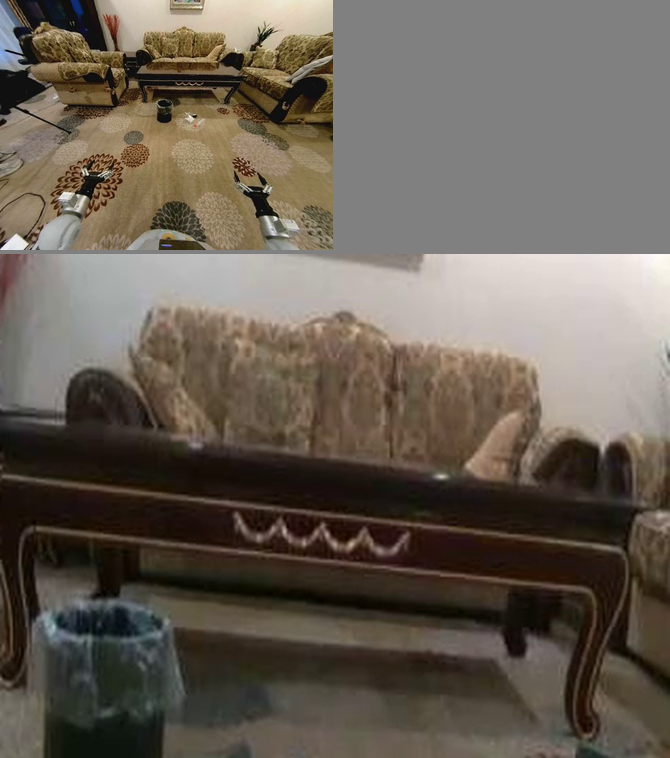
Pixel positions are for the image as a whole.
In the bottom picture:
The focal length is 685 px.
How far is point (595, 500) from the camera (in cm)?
172.7
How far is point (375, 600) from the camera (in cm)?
288.4
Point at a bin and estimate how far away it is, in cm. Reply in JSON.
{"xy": [103, 707], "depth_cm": 115.8}
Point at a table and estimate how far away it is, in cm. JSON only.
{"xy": [310, 514], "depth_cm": 172.8}
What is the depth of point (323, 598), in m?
2.885
